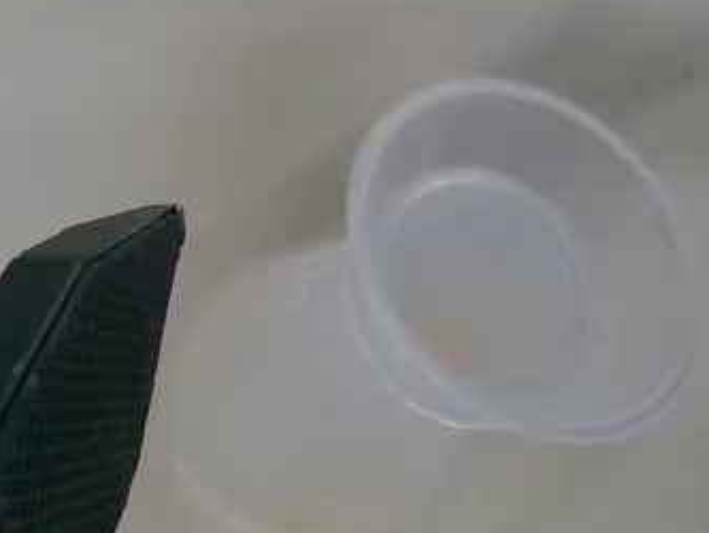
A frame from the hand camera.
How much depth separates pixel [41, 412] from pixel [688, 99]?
0.269 meters
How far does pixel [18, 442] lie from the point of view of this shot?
0.064 meters
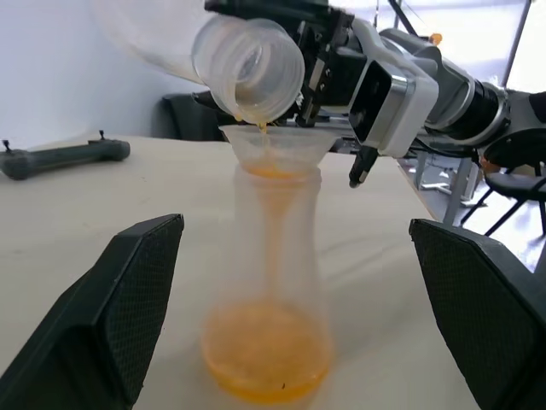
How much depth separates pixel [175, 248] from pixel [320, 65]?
0.092 meters
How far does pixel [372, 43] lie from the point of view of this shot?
0.184 meters
